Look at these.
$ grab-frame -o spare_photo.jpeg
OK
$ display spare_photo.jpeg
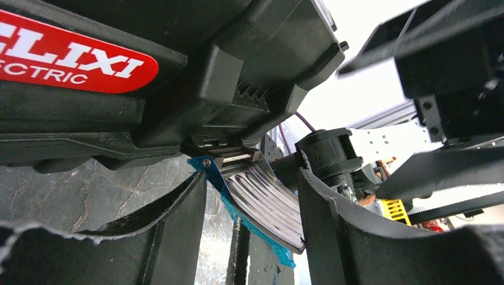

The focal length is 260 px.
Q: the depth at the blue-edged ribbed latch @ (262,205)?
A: 6.1 in
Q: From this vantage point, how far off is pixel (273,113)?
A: 8.1 in
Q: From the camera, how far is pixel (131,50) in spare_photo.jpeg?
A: 3.6 in
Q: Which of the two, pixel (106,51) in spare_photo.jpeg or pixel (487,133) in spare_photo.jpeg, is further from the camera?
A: pixel (487,133) in spare_photo.jpeg
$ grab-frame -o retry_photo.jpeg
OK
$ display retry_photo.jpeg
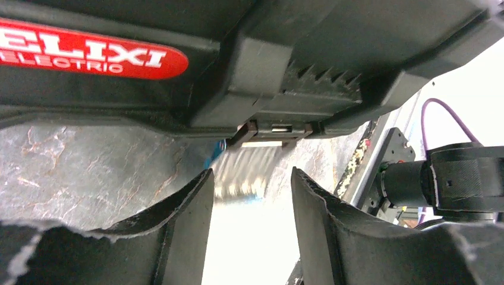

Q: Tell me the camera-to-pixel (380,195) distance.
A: 14.4 in
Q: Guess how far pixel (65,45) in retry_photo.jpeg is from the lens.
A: 3.1 in
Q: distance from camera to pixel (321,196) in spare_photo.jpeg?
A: 3.9 in
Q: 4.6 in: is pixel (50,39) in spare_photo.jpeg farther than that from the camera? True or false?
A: false
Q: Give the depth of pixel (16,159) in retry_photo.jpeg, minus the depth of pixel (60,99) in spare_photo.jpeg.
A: 3.4 in
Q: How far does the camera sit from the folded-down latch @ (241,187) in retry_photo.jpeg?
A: 10.4 in
